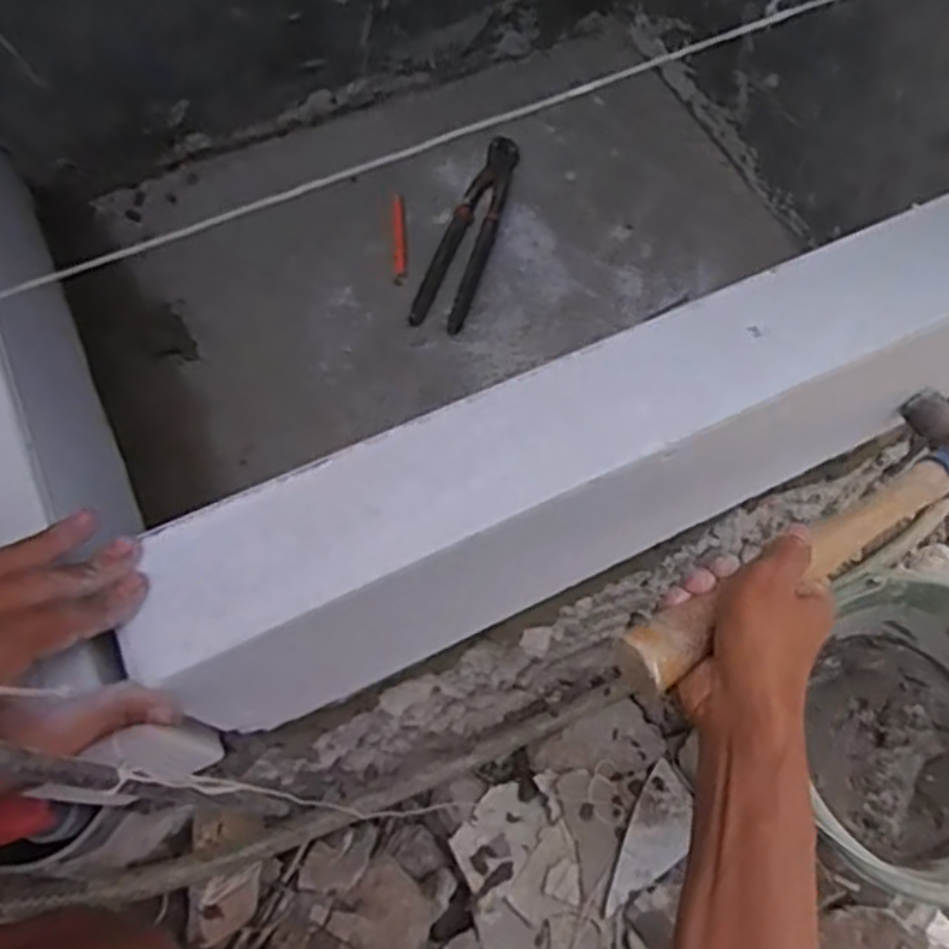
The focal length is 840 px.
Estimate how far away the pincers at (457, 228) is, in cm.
78.7
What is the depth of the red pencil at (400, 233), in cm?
78.8
